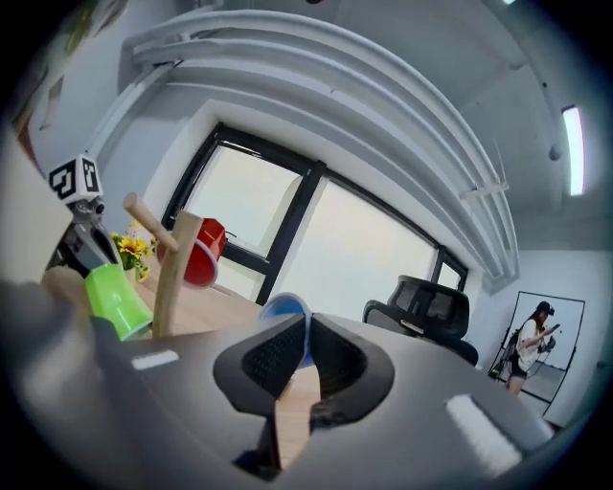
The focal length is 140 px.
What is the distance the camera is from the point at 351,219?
3.907 feet

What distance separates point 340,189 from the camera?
117.1 cm

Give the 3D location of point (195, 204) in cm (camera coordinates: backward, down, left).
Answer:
(-96.6, -31.8, 90.3)

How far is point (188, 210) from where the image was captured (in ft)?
3.119

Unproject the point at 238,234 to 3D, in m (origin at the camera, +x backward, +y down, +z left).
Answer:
(-1.035, -0.068, 0.530)

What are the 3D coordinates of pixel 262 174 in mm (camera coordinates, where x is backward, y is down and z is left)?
(-1048, -547, 360)

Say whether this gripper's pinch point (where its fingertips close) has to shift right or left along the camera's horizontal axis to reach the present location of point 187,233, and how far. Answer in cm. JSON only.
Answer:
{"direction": "left", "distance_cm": 8.9}

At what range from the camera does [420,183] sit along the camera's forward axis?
0.949m

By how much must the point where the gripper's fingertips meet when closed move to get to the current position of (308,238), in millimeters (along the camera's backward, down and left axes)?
(-1017, -93, -9)

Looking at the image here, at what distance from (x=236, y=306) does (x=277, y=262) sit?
0.433 metres

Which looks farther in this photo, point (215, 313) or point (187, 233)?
point (215, 313)

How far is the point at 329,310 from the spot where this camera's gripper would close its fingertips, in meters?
1.177

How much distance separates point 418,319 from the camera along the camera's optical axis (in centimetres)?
39.5

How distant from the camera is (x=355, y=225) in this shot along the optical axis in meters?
1.201

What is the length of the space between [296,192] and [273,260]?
0.532m

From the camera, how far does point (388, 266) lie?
49.94 inches

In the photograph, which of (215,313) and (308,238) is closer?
(215,313)

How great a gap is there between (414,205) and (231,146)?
1556 mm

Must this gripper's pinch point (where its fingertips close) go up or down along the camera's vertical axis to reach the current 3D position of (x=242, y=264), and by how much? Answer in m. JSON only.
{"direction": "down", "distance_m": 0.095}

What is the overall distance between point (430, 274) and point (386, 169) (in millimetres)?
1331

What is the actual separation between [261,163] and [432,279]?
211.7 centimetres

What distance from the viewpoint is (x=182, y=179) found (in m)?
0.833

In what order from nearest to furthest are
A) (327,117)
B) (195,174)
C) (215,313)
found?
(215,313), (327,117), (195,174)

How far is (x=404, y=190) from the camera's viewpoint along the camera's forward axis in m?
0.911

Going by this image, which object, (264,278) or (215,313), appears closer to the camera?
(215,313)

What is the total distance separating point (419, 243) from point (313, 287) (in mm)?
1236

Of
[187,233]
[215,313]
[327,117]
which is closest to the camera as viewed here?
[187,233]
